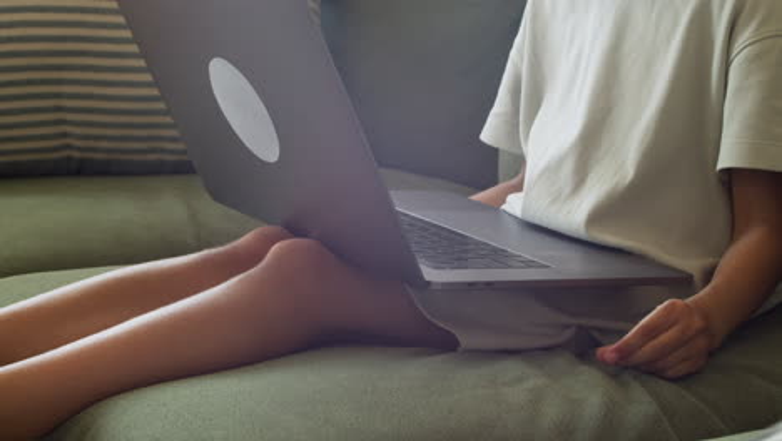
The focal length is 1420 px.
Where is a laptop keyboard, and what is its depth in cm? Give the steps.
Pixel: (457, 248)
Endpoints: (405, 233), (547, 266)
Apparent span = √((547 − 405)² + (266 − 233)²) = 146 px
True span ≈ 10.9 cm
Depth = focal length × true span / apparent span = 1420 × 10.9 / 146 = 106.0 cm
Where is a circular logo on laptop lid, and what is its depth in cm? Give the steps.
Pixel: (244, 109)
Endpoints: (213, 59), (274, 161)
Apparent span = √((274 − 213)² + (161 − 59)²) = 119 px
True span ≈ 8.6 cm
Depth = focal length × true span / apparent span = 1420 × 8.6 / 119 = 102.6 cm
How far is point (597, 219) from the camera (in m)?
1.14
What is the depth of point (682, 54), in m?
1.11
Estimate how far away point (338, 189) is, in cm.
94.0
